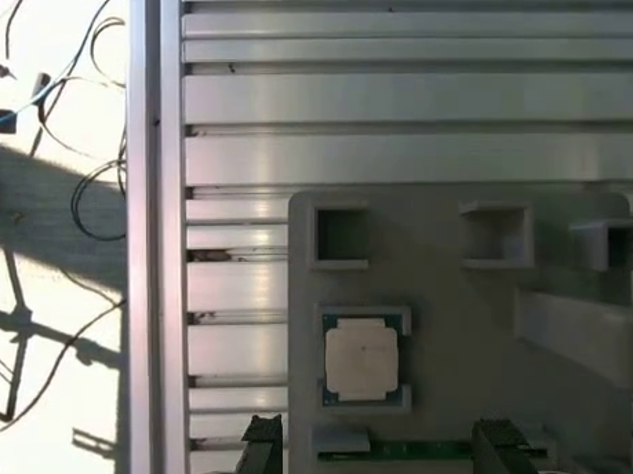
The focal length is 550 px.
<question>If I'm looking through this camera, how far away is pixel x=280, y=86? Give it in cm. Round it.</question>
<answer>35 centimetres</answer>
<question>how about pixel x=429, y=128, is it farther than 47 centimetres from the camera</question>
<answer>no</answer>
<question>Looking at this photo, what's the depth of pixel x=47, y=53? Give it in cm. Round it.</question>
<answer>118 centimetres</answer>
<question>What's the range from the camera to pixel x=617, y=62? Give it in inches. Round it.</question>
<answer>13 inches</answer>
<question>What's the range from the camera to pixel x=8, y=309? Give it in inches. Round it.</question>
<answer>46 inches</answer>
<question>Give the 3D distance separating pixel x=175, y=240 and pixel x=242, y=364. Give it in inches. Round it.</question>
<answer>3 inches</answer>
